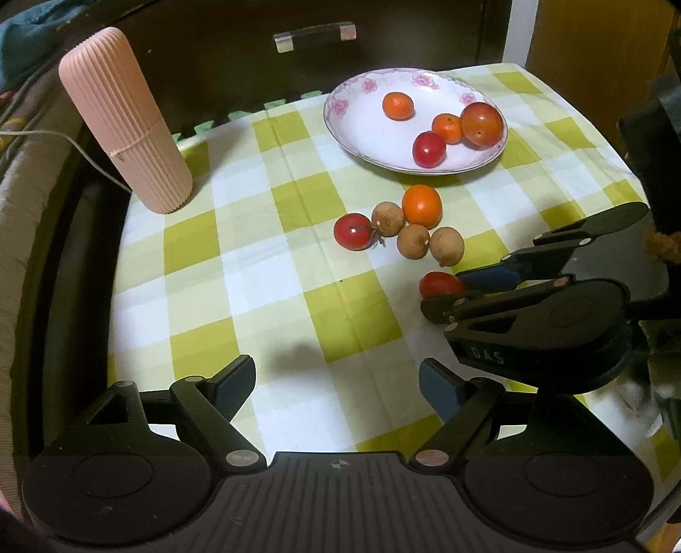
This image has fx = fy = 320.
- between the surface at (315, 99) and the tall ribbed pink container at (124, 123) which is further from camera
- the surface at (315, 99)
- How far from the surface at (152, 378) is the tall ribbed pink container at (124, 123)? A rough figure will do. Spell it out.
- nineteen centimetres
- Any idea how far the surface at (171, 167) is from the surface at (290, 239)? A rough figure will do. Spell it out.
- thirteen centimetres
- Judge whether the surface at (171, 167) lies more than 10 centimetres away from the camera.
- yes
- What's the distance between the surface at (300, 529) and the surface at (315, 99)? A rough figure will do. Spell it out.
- thirty-nine centimetres
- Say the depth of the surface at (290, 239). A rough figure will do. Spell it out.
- twenty-five centimetres
